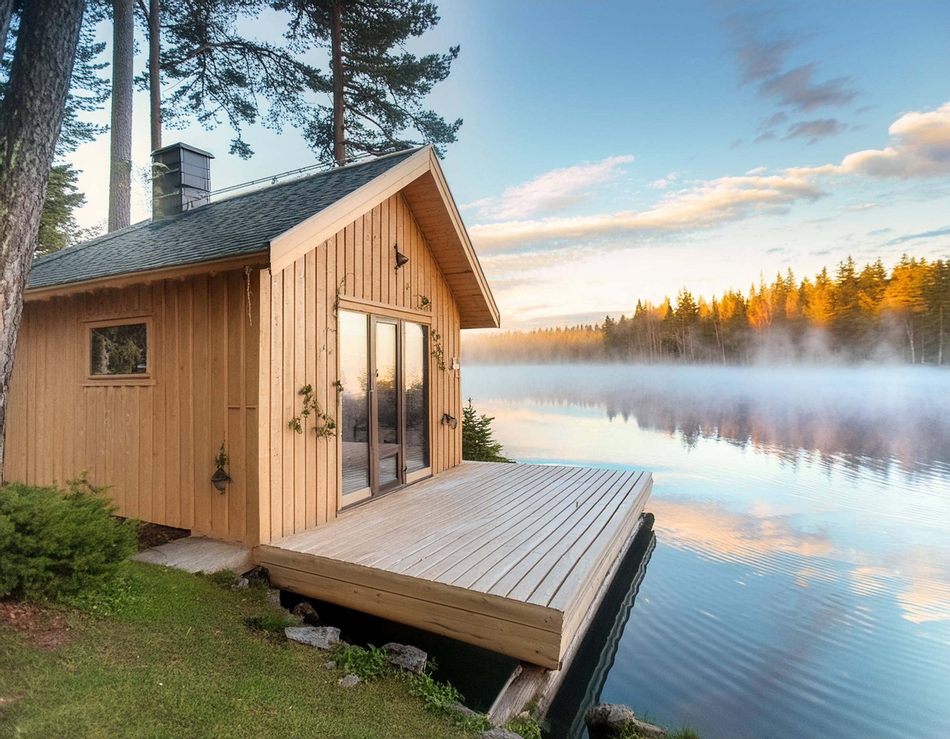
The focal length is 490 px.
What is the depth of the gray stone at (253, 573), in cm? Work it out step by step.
Edges: (241, 575), (269, 576)
Real size ~ 22.9 cm
Size in the image = sqrt((269 - 241)**2 + (576 - 575)**2) = 28 px
Distance from the camera = focal length * real size / size in the image = 490 * 22.9 / 28 = 400.8 cm
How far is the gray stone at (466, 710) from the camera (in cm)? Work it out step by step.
Edges: (446, 705), (482, 715)
Real size ~ 19.0 cm
Size in the image = sqrt((482 - 446)**2 + (715 - 705)**2) = 37 px
Distance from the camera = focal length * real size / size in the image = 490 * 19.0 / 37 = 251.6 cm
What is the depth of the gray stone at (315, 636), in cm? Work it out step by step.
Edges: (285, 636), (340, 638)
Real size ~ 33.3 cm
Size in the image = sqrt((340 - 285)**2 + (638 - 636)**2) = 55 px
Distance from the camera = focal length * real size / size in the image = 490 * 33.3 / 55 = 296.7 cm
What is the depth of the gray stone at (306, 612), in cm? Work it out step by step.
Edges: (296, 605), (319, 625)
Real size ~ 22.6 cm
Size in the image = sqrt((319 - 296)**2 + (625 - 605)**2) = 30 px
Distance from the camera = focal length * real size / size in the image = 490 * 22.6 / 30 = 369.1 cm
